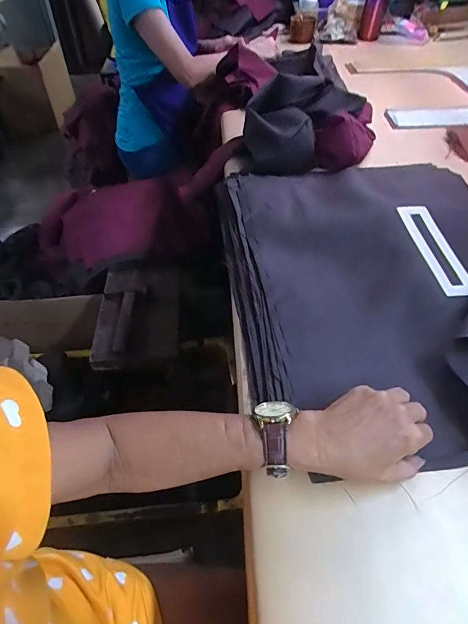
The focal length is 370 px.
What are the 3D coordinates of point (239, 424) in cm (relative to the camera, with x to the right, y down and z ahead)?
(0.4, 9.7, 31.6)

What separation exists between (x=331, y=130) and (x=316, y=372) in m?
0.482

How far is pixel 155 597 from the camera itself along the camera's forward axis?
390 millimetres

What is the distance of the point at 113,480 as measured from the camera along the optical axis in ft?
0.983

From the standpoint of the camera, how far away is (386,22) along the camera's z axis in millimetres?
1340

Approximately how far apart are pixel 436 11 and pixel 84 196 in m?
1.316

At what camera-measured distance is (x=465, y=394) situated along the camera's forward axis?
37.1 cm

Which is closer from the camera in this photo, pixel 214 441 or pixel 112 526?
pixel 214 441

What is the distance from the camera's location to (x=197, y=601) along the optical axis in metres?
0.405

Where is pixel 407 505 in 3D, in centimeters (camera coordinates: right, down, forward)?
(15.1, 17.1, 33.6)

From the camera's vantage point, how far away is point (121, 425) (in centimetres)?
31.5

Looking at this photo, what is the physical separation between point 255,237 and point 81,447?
379 mm

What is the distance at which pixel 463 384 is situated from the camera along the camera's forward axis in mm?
374

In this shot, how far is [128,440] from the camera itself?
30.6 cm

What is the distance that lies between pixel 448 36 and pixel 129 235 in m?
1.245

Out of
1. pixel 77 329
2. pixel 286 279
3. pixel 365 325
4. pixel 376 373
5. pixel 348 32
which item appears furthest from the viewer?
pixel 348 32

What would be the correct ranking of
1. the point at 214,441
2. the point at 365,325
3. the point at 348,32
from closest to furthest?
1. the point at 214,441
2. the point at 365,325
3. the point at 348,32

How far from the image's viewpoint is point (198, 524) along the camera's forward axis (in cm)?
78.8

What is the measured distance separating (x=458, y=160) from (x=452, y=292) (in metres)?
0.438

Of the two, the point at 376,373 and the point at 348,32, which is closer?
the point at 376,373

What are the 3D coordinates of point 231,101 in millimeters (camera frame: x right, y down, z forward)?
(-10, -507, 918)

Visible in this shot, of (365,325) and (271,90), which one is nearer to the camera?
(365,325)

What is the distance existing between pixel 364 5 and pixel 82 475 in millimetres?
1592
